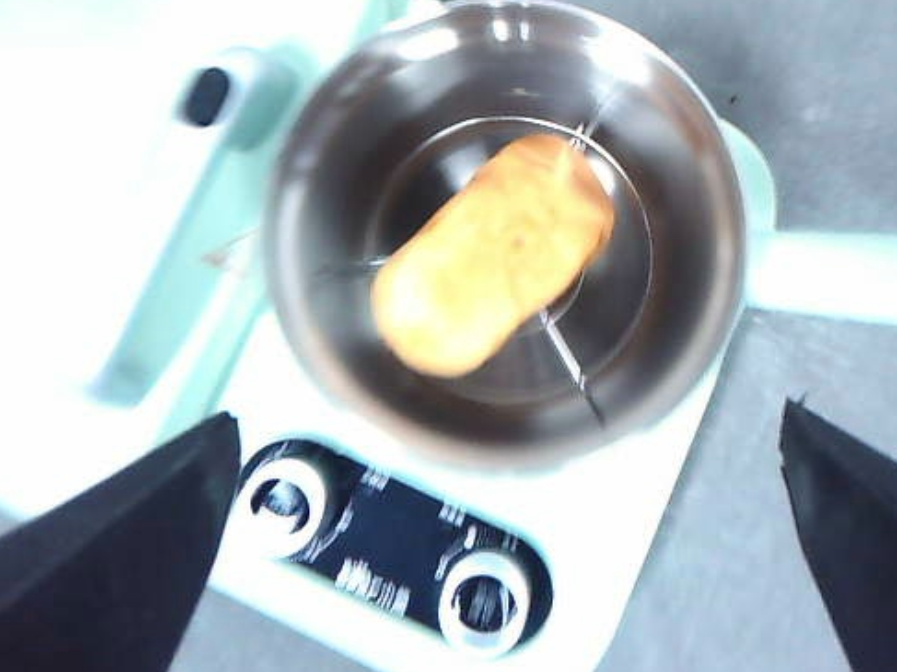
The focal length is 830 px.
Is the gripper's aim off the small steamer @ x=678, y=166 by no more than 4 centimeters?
No.
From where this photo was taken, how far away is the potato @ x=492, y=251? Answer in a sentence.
Measured from the camera, the potato @ x=492, y=251 is 26.1 centimeters away.
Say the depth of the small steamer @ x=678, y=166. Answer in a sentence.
From the lens, the small steamer @ x=678, y=166 is about 26.3 centimeters away.
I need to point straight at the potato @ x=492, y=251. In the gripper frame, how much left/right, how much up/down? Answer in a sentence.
The alignment correction needed for the potato @ x=492, y=251 in the end effector's frame is 0.6 centimeters left and 2.7 centimeters down.
